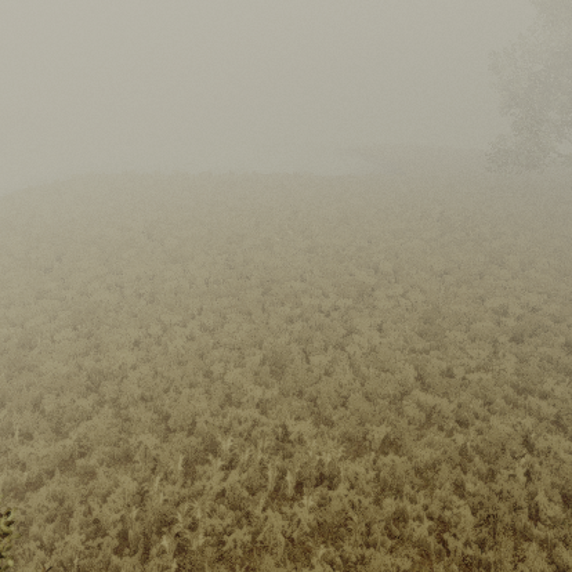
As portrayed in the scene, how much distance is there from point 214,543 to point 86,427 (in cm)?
423

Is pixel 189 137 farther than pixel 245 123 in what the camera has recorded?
No

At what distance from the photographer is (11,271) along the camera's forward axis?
1674 centimetres

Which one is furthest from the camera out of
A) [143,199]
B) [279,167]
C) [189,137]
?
[189,137]

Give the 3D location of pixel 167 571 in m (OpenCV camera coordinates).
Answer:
(-1.80, 4.34, 7.53)

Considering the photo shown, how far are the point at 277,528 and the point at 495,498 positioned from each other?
156 inches

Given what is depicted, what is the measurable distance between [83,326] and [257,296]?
18.0 ft

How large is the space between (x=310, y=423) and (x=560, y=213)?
24.2 metres

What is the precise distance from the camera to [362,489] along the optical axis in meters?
8.96

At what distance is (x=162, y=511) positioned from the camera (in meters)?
8.31

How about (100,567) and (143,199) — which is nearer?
(100,567)

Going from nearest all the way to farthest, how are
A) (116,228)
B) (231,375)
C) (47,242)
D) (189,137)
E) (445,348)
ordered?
(231,375)
(445,348)
(47,242)
(116,228)
(189,137)

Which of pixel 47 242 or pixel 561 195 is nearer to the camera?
pixel 47 242

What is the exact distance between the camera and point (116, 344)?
12.7 metres

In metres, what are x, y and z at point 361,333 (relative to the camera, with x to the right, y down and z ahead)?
(2.34, 1.40, 13.85)

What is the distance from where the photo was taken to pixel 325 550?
7.61 metres

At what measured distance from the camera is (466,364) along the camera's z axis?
12.6 meters

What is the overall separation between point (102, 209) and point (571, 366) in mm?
22360

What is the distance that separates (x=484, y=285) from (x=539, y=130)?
1728cm

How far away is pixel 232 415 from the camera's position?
1056cm

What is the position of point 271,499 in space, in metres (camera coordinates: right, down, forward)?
(-0.25, 3.99, 9.02)

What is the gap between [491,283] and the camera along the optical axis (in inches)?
666
